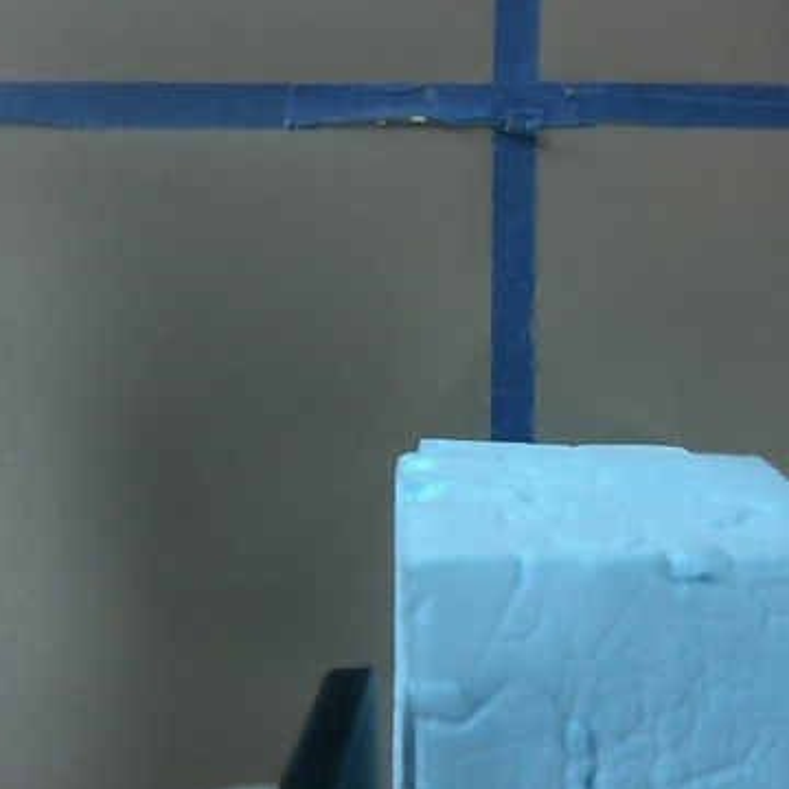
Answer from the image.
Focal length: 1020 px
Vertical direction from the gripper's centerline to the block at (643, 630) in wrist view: up
